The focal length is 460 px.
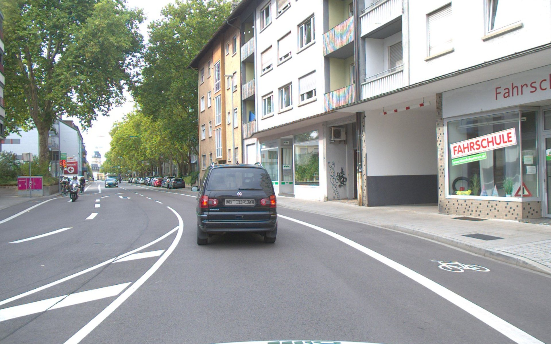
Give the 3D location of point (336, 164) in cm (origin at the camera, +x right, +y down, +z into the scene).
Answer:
(274, -22, 2262)

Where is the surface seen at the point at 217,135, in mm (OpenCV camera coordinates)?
(-5670, -2941, 41787)

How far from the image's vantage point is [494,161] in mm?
14126

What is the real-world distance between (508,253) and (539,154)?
5233 mm

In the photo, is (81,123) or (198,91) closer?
(198,91)

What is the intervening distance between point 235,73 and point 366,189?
20602mm

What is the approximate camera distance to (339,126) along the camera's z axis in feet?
71.7

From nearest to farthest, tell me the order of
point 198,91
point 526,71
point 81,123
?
point 526,71 → point 198,91 → point 81,123

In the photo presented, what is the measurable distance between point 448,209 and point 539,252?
6.44 metres

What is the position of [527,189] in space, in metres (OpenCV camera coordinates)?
(6.77, 0.52, 12.65)

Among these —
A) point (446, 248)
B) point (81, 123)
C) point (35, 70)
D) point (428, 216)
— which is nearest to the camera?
point (446, 248)

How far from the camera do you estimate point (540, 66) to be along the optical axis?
37.8ft

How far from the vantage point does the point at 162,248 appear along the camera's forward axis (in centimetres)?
976

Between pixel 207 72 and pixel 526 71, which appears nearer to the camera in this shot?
pixel 526 71

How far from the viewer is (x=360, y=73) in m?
19.5

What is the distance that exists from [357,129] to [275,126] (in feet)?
33.2

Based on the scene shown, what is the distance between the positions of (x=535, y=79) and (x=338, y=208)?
31.1 ft

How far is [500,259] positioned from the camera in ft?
28.3

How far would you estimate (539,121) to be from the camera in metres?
12.5

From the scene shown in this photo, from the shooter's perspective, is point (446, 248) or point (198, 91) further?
point (198, 91)

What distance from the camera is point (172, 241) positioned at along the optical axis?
1089 cm

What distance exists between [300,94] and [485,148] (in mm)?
13622

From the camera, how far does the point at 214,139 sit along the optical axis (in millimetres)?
43459
